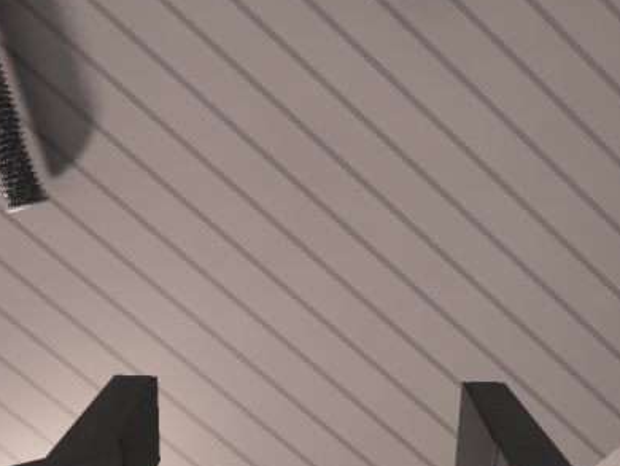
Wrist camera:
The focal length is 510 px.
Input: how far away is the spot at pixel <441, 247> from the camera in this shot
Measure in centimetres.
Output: Around 15.6 centimeters.
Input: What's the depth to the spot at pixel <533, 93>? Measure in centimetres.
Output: I'd estimate 14.2 centimeters.
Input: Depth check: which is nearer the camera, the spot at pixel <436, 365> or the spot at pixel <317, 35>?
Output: It's the spot at pixel <317, 35>.
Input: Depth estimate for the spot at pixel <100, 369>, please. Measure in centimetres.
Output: About 17.2 centimeters from the camera.
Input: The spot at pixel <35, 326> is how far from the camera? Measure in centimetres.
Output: Around 16.9 centimeters.
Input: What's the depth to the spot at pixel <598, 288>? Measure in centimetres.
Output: It's about 15.8 centimeters away.
